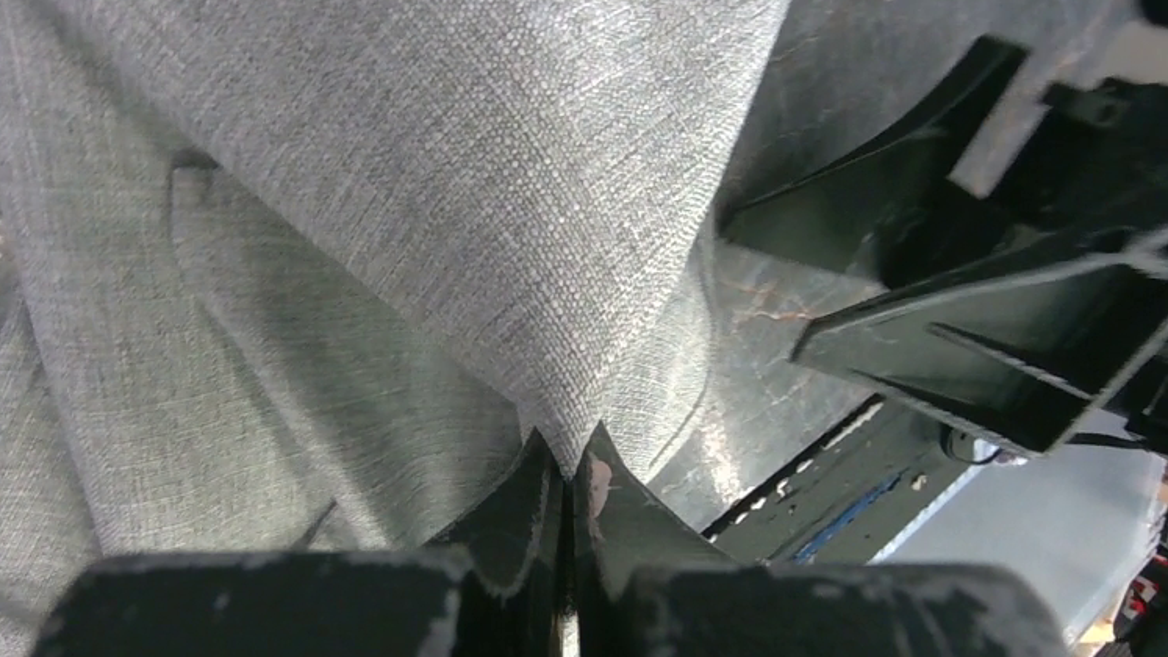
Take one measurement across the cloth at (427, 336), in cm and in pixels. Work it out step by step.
True size ≈ 22.2 cm
Endpoints: (2, 336), (710, 336)
Apparent size = 710 - 2 = 708 px
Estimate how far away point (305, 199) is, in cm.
13.0
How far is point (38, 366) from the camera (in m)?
0.16
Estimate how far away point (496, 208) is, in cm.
11.3
